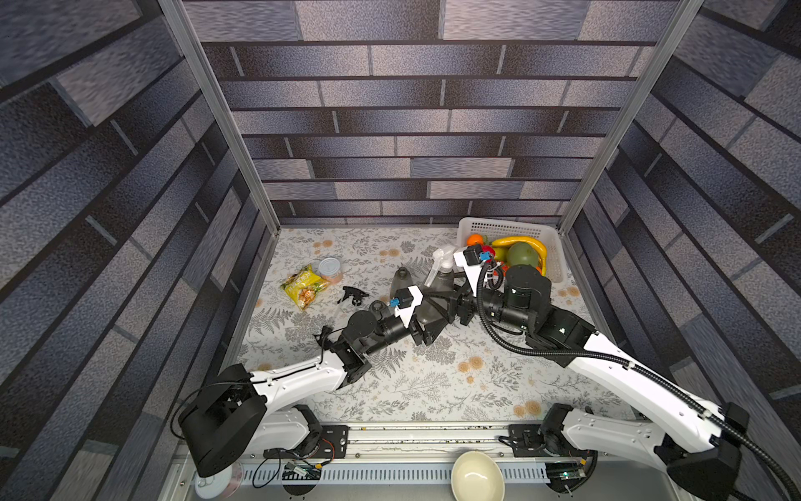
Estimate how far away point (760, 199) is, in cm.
57.0
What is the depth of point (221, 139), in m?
0.931
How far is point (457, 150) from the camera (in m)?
1.027
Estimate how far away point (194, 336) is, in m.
0.802
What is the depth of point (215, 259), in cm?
89.5
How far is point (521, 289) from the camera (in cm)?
48.1
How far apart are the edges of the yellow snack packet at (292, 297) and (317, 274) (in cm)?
11.0
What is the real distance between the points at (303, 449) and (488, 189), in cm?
99.3
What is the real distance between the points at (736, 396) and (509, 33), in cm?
96.4
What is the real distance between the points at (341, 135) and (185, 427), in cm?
84.5
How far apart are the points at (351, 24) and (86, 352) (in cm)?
88.5
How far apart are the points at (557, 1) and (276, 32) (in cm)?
69.5
